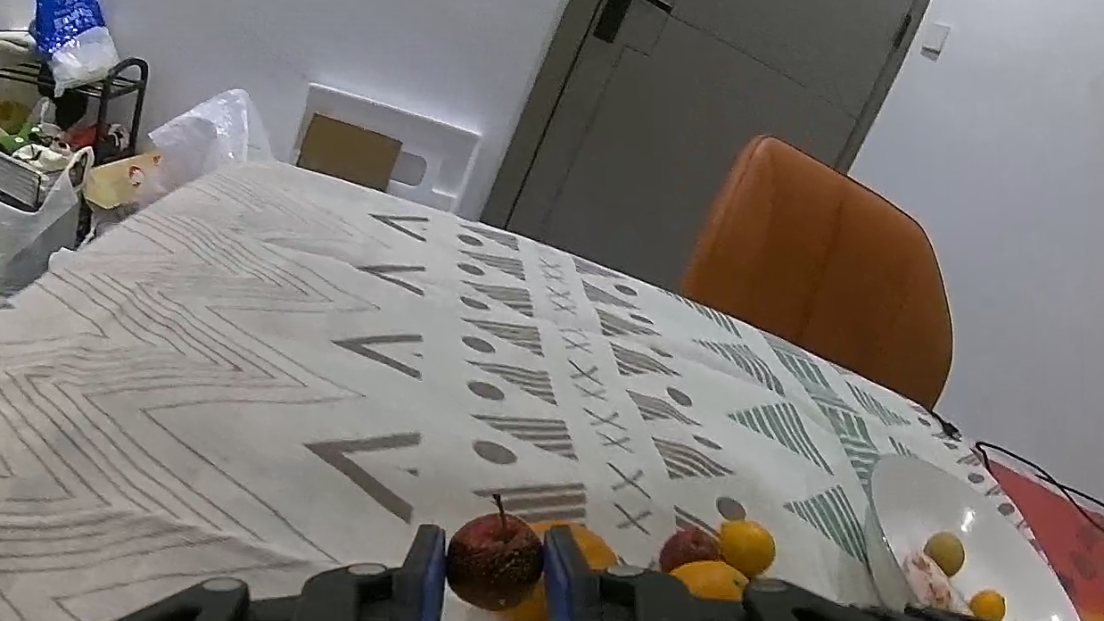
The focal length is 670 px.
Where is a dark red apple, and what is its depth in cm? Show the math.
Position in the image: (497, 554)
Edges: (461, 528), (528, 595)
Size in pixels = sqrt((528 - 461)**2 + (595 - 528)**2) = 95 px
Real size ~ 2.0 cm
Distance from the camera = focal length * real size / size in pixels = 670 * 2.0 / 95 = 14.1 cm
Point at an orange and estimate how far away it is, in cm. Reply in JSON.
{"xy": [750, 546], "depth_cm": 27.0}
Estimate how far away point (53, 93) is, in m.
1.33
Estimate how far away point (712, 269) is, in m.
0.70
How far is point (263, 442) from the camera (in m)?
0.23
